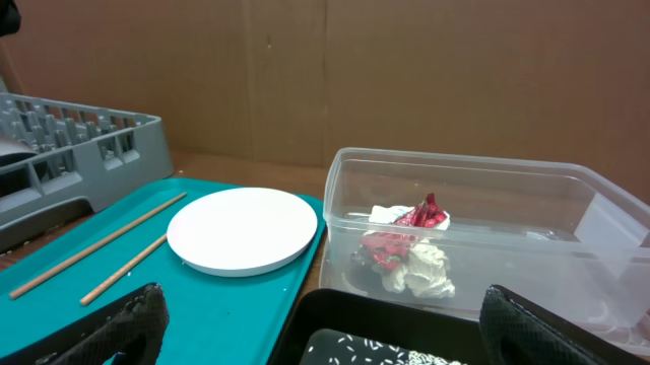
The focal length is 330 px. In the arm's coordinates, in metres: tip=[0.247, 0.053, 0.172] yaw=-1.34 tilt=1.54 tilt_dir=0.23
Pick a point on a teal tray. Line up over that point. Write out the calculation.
Teal tray: at (229, 310)
Where the gripper would land: below the image
Gap right in the image ≈ -0.085 m
Gap up in the image ≈ 0.161 m
Image right, in the arm's axes = (cos(yaw), sin(yaw)) = (cos(-1.34), sin(-1.34)) = (0.229, -0.973)
Image up, in the arm's axes = (-sin(yaw), cos(yaw)) = (0.973, 0.229)
Move = gap right × image right + gap up × image up = -0.085 × (0.229, -0.973) + 0.161 × (0.973, 0.229) = (0.137, 0.120) m
New position = tip + move = (0.247, 0.053) + (0.137, 0.120) = (0.384, 0.173) m
Length of the move = √(0.137² + 0.120²) = 0.182 m
Lined up before the move (within 0.02 m)? 0.182 ≥ 0.02, so no
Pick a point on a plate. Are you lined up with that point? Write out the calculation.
Plate: at (240, 232)
Where the gripper would land: below the image
Gap right in the image ≈ -0.103 m
Gap up in the image ≈ 0.285 m
Image right, in the arm's axes = (cos(yaw), sin(yaw)) = (cos(-1.34), sin(-1.34)) = (0.229, -0.973)
Image up, in the arm's axes = (-sin(yaw), cos(yaw)) = (0.973, 0.229)
Move = gap right × image right + gap up × image up = -0.103 × (0.229, -0.973) + 0.285 × (0.973, 0.229) = (0.254, 0.165) m
New position = tip + move = (0.247, 0.053) + (0.254, 0.165) = (0.501, 0.218) m
Length of the move = √(0.254² + 0.165²) = 0.303 m
Lined up (within 0.02 m)? 0.303 ≥ 0.02, so no
